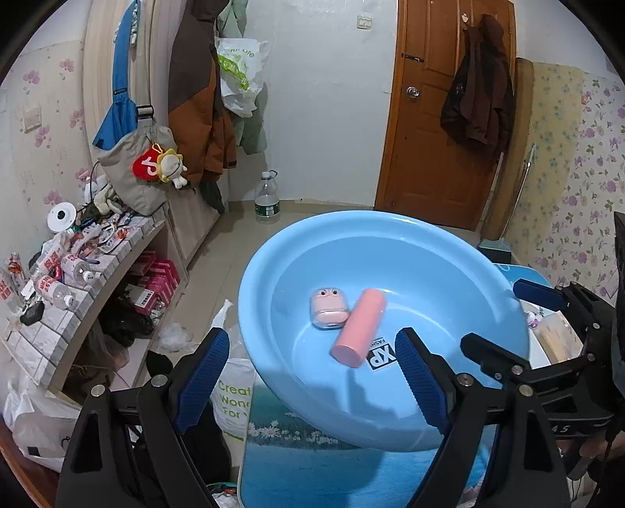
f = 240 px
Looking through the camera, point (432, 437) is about 3.5 in away.
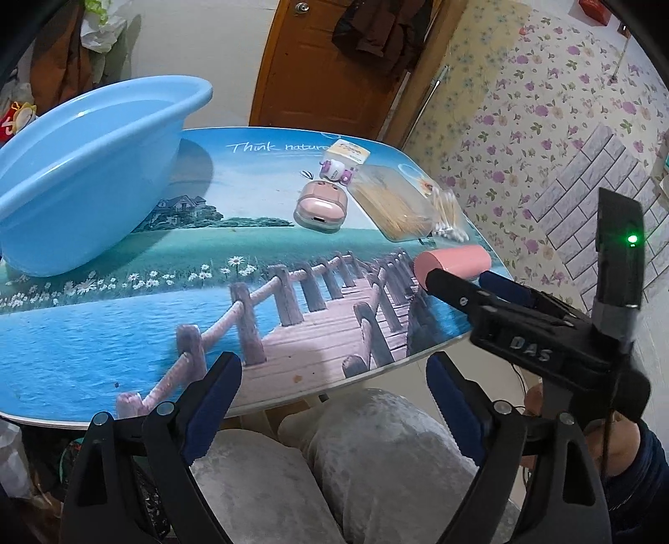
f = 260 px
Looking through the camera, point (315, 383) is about 5.3 in away.
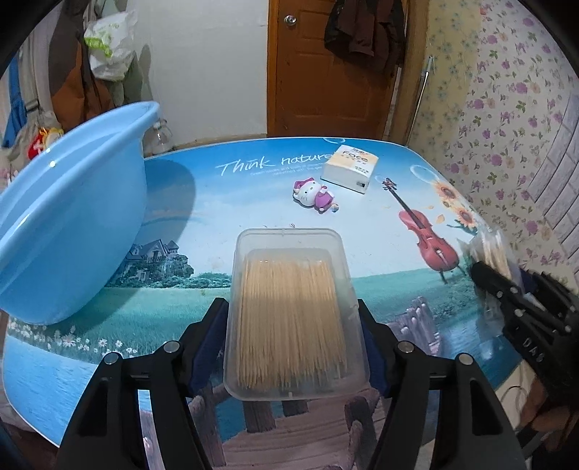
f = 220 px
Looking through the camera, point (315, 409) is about 3.5 in away.
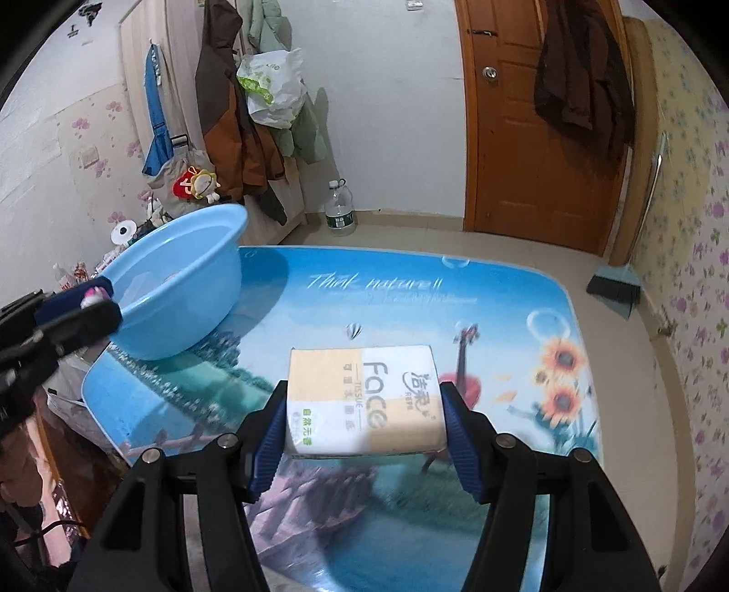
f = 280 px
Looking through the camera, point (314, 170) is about 58.9 in away.
